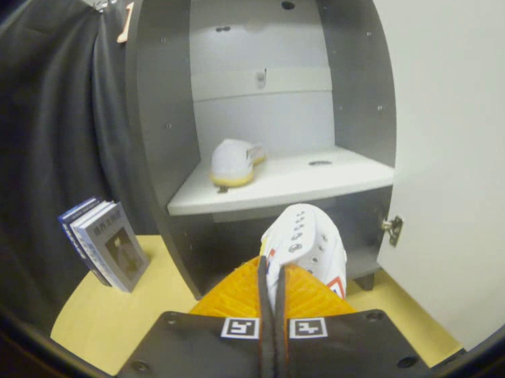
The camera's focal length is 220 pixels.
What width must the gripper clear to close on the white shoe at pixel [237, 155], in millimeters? 63 mm.
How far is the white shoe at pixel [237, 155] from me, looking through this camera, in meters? 0.310 m.
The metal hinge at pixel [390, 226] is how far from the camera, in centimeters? 31.5 cm.
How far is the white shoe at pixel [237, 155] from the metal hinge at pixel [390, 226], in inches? 10.8 in.
